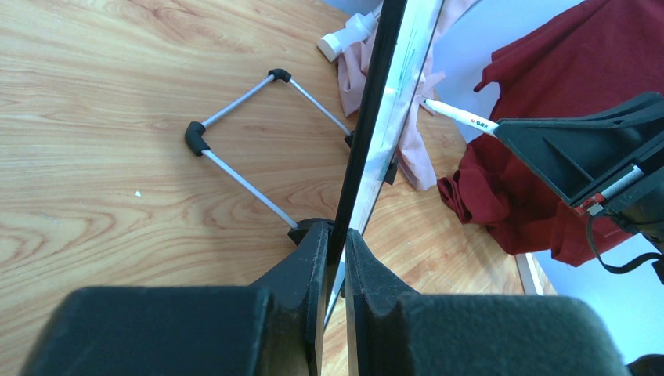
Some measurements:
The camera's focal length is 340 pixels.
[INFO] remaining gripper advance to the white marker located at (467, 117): 145 mm
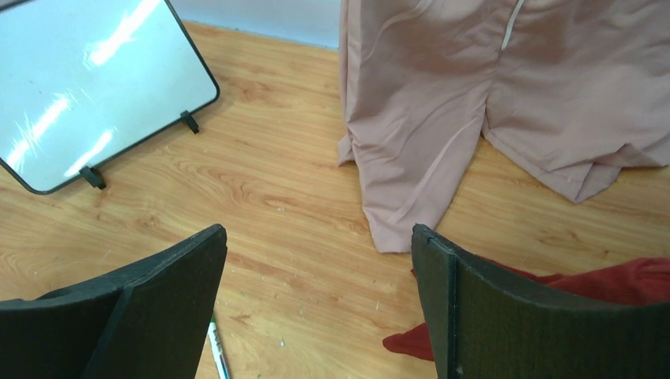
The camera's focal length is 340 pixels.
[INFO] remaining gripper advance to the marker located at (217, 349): 22 mm
